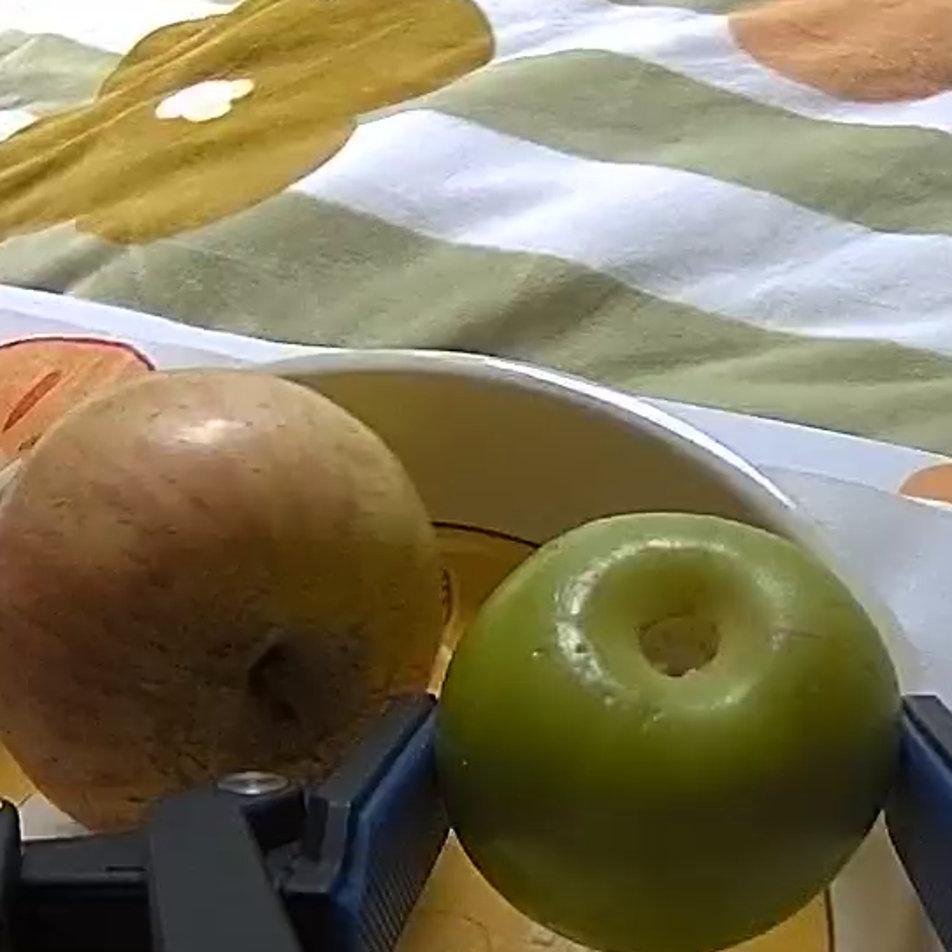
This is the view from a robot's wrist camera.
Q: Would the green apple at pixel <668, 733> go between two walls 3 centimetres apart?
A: No
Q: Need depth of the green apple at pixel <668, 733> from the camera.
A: Approx. 11.5 centimetres
